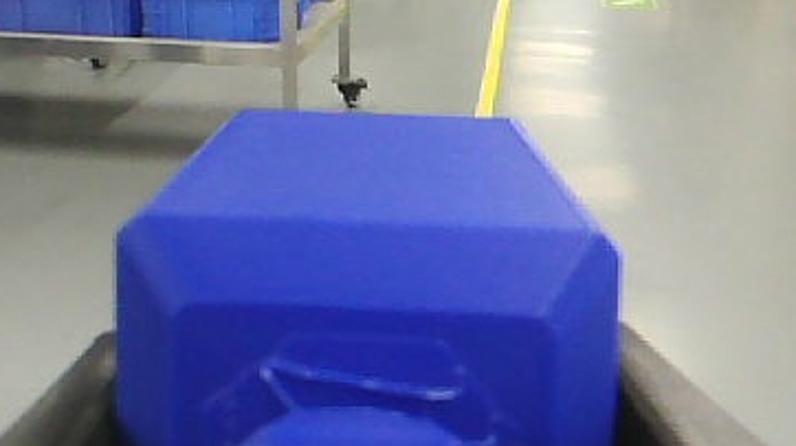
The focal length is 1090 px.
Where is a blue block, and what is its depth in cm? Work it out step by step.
Position in the image: (432, 293)
Endpoints: (117, 401), (614, 409)
Span in the image = √((614 − 117)² + (409 − 401)²) = 497 px
Physical span ≈ 4.5 cm
Depth = focal length × physical span ÷ span in the image = 1090 × 4.5 ÷ 497 = 9.9 cm
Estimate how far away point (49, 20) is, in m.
3.075
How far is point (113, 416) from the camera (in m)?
0.098
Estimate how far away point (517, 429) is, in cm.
8.9
